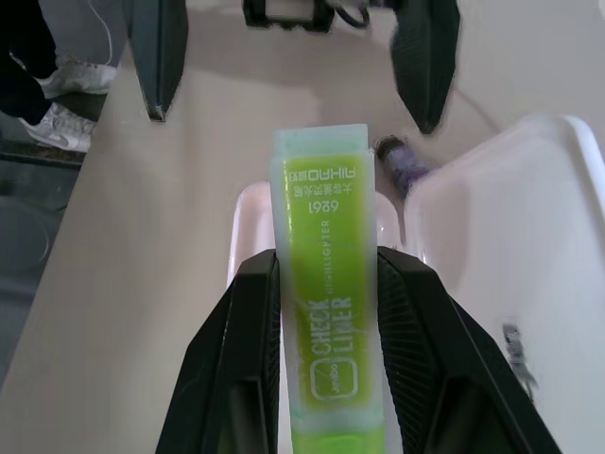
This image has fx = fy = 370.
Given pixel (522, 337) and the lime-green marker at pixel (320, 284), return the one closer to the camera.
the lime-green marker at pixel (320, 284)

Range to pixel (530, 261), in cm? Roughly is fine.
roughly 14 cm

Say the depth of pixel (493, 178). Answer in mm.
roughly 158 mm

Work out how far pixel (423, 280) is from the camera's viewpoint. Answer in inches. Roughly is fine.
roughly 3 in

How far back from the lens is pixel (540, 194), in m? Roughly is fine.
roughly 0.14 m

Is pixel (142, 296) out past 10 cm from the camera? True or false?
true

